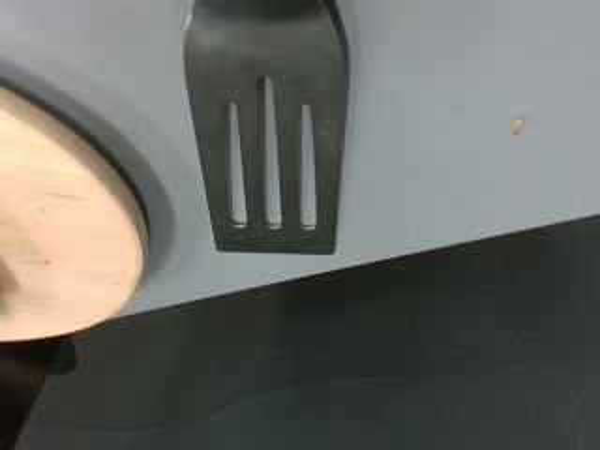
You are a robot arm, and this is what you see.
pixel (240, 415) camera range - 36.7 cm.
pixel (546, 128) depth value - 16.0 cm.
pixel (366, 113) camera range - 15.9 cm.
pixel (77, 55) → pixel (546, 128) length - 12.8 cm.
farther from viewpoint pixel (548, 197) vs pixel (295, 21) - Pixel (548, 197).
